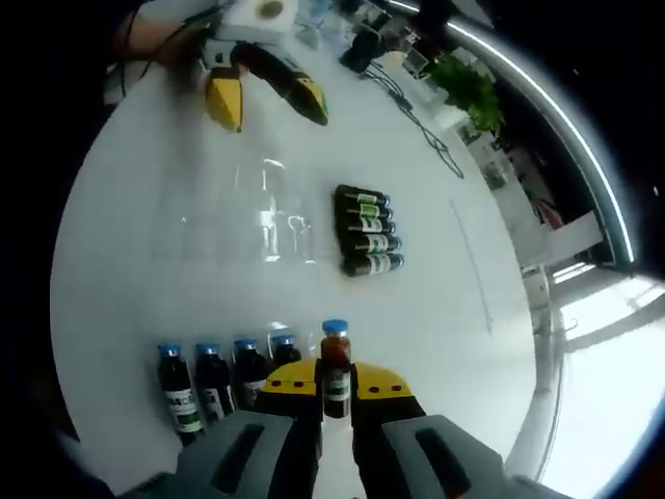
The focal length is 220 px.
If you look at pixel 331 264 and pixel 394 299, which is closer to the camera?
pixel 331 264

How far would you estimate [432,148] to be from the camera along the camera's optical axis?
1.622ft

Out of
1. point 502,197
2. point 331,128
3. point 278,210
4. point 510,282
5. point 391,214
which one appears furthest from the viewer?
point 502,197

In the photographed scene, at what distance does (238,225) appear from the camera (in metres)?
0.153

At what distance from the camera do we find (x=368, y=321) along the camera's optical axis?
0.189 meters

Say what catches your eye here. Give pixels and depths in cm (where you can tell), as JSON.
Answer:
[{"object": "white table", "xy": [134, 187]}, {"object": "plant", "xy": [467, 88], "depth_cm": 51.1}, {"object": "blue cap", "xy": [335, 326], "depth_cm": 11.0}, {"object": "clear plastic box", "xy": [260, 222]}]

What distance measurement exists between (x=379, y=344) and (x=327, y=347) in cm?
10.0

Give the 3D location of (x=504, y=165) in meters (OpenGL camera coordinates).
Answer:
(2.883, 1.616, -2.968)

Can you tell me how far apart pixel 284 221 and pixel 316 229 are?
0.030m

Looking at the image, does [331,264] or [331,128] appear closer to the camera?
[331,264]

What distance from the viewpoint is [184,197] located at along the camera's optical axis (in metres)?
0.132

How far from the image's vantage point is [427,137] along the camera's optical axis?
1.647ft

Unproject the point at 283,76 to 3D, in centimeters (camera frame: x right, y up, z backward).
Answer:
(-5.8, 16.9, -15.1)

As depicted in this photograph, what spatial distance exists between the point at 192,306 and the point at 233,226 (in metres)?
0.067

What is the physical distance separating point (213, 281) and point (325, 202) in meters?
0.128

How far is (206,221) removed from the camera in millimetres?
138

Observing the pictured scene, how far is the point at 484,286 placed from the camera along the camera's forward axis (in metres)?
0.377

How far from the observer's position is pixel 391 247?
223 mm
